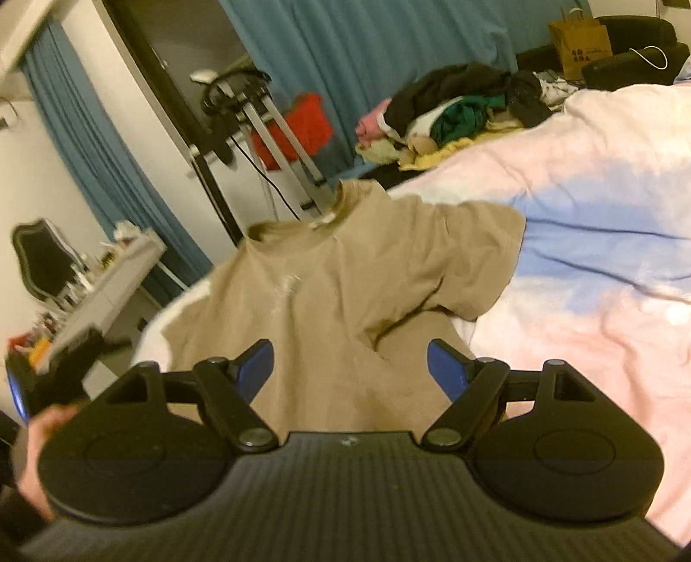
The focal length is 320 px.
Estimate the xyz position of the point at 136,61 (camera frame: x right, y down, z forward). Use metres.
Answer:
(-1.279, -1.283, 1.243)

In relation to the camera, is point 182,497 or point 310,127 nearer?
point 182,497

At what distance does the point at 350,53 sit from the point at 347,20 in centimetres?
16.5

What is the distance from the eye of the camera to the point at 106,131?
1358 mm

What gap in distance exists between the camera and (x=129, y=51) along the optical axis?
1.192 m

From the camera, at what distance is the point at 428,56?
109.7 cm

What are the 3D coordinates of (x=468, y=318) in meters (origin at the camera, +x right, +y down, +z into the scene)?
(0.101, 0.036, 0.262)

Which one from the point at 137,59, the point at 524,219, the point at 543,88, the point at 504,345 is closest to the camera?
the point at 504,345

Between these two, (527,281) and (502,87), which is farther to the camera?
(502,87)

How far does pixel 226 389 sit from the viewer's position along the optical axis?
0.074 metres

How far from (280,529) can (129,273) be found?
5.685ft

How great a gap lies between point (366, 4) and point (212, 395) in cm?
151.1

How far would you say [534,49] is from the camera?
3.179 feet

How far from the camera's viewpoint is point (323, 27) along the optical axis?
3.475ft

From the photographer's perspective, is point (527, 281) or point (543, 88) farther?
point (543, 88)

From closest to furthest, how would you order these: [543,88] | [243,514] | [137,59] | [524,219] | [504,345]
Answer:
[243,514] < [504,345] < [524,219] < [543,88] < [137,59]

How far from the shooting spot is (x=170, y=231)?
5.547 feet

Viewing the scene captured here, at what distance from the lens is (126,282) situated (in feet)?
4.293

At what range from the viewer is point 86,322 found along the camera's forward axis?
100.6 cm

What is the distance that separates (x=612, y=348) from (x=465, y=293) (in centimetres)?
14.2

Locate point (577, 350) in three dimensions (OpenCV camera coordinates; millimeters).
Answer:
(163, 53, 184)

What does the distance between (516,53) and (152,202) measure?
2081 millimetres

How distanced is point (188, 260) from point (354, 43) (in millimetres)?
1507
